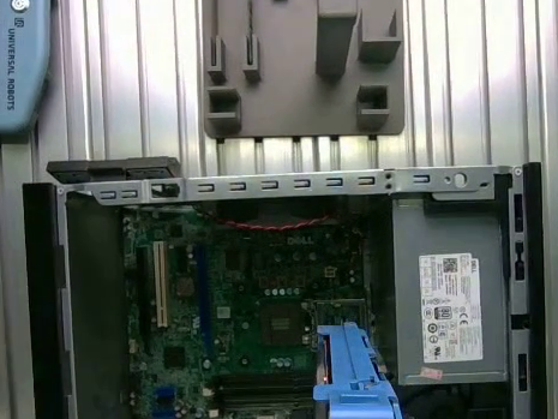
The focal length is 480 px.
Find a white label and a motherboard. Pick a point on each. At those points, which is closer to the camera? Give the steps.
White label: pixel (449, 277), depth ≈ 33.9 cm
Motherboard: pixel (231, 299), depth ≈ 48.3 cm
Comparison: 33.9 < 48.3
Closer: white label
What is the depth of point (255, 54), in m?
0.463
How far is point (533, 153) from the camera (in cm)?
49.3
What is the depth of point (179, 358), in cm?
48.3
